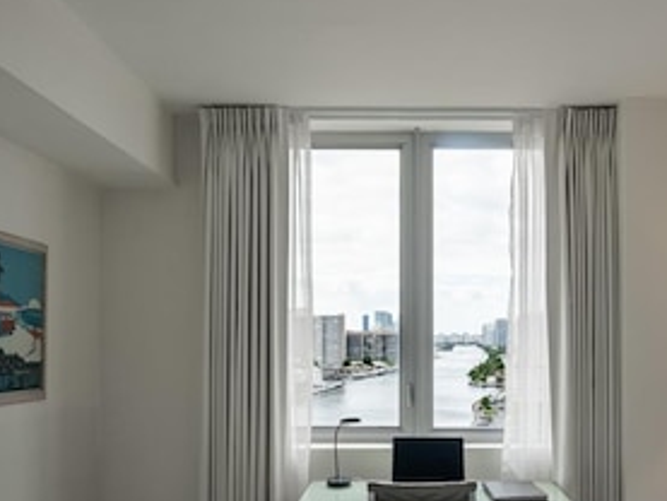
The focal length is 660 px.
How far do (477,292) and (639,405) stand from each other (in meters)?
1.04

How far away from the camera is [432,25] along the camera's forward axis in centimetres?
253

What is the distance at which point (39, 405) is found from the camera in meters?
3.08

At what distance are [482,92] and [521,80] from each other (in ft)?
0.70

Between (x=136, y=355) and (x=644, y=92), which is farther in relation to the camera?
(x=136, y=355)

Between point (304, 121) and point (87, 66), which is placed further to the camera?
point (304, 121)

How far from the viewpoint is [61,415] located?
3.24 m

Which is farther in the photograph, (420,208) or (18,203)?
(420,208)

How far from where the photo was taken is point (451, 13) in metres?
2.43

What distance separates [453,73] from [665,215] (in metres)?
1.23

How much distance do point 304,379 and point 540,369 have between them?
1.20 meters

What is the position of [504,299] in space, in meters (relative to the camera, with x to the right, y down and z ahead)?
(0.93, 0.27, 3.46)

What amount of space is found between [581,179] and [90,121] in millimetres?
2190

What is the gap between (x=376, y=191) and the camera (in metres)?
3.69

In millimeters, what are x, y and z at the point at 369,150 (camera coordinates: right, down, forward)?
(226, -528, 3727)

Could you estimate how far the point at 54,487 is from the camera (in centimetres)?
312

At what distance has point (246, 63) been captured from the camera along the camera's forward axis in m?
3.01

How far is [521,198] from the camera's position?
10.9 feet

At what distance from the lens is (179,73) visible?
125 inches

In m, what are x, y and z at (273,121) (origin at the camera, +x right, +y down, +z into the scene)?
(-0.26, -0.62, 3.52)

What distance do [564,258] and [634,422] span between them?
88 cm
